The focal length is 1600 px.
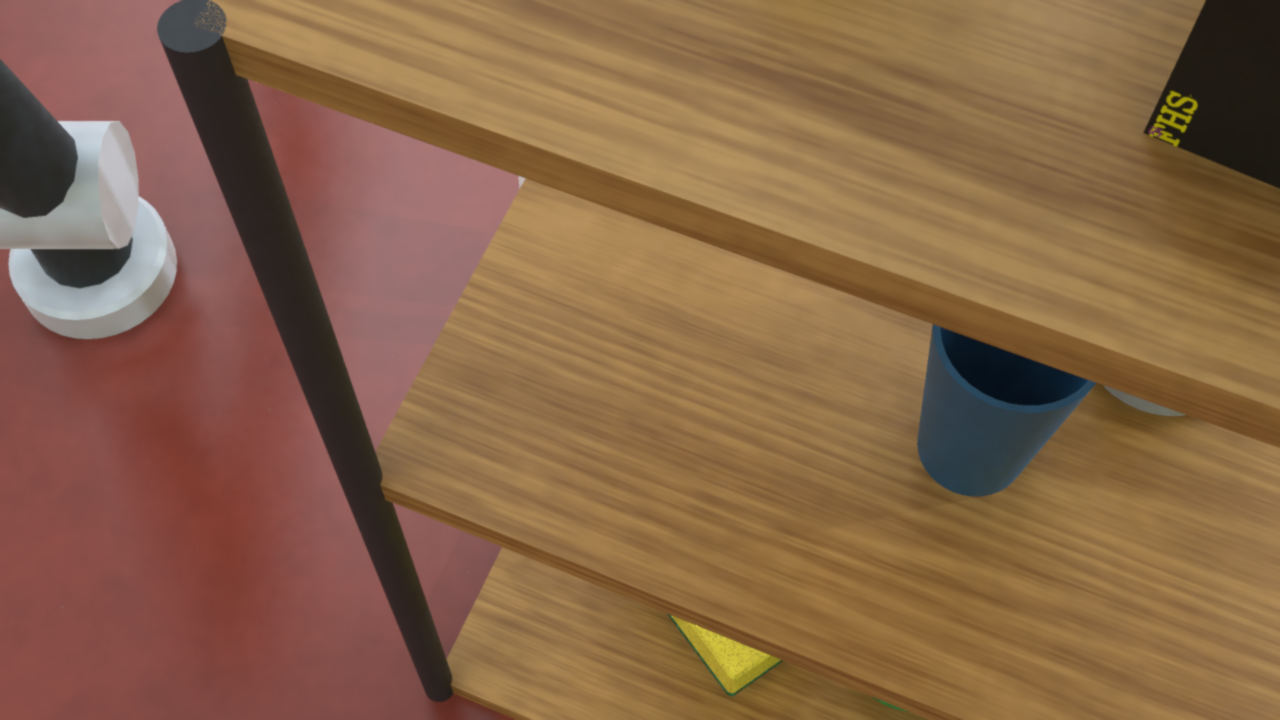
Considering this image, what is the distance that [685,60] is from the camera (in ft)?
1.43

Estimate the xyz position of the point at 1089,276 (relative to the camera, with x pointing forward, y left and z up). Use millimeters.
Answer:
(404, -113, 21)

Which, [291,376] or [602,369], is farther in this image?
[291,376]

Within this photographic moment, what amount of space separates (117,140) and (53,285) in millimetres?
125

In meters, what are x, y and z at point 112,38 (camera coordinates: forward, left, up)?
(1.241, 0.409, 0.249)

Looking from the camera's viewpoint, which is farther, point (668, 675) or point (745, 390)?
point (668, 675)

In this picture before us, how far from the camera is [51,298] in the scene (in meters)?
1.09

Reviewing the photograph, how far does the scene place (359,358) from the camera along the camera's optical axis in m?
1.11

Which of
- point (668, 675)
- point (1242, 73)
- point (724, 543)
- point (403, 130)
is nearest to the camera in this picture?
point (1242, 73)

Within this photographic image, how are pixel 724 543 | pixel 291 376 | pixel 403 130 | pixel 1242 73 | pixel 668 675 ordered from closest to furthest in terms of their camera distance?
pixel 1242 73 < pixel 403 130 < pixel 724 543 < pixel 668 675 < pixel 291 376

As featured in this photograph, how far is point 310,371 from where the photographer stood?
603mm

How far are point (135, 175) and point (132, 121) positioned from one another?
0.15 m

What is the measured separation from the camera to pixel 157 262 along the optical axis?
1.11 m

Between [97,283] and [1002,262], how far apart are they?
0.83m

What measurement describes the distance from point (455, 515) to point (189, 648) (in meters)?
0.39

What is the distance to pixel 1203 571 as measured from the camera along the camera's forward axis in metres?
0.69

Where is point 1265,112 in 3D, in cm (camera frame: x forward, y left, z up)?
(39.6, -15.5, 6.1)

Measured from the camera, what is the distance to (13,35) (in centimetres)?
124.2

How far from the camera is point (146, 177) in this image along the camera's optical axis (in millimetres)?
1180

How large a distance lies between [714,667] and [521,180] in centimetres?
32.5

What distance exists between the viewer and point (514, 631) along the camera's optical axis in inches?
39.36

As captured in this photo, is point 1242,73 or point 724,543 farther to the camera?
point 724,543

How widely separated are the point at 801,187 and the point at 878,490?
0.32 metres
